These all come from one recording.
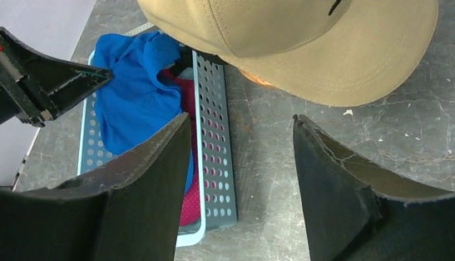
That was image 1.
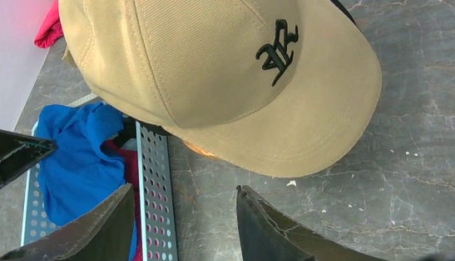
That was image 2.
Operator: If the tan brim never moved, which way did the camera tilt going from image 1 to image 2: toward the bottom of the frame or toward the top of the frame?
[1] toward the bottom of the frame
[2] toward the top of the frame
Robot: [2] toward the top of the frame
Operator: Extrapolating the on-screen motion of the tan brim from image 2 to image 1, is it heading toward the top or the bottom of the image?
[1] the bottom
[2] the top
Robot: [2] the top
